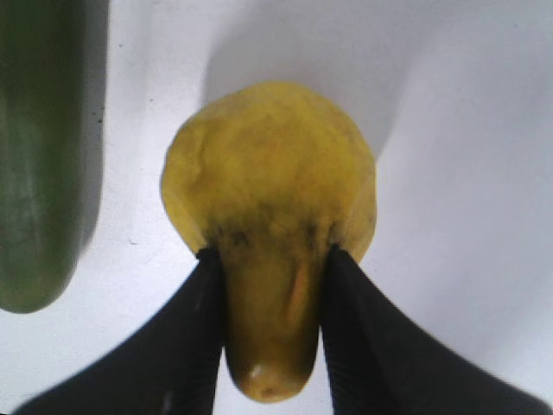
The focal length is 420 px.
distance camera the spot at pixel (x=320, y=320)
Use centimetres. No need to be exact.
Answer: I'd say 11 centimetres.
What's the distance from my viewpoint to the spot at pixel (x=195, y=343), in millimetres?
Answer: Its depth is about 76 millimetres.
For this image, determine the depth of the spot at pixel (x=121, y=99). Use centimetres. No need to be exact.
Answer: The depth is 15 centimetres.
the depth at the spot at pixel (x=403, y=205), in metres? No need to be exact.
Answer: Its depth is about 0.17 metres.
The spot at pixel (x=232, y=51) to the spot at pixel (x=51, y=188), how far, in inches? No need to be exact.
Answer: About 3 inches.
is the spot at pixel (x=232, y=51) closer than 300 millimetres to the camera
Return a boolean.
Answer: True
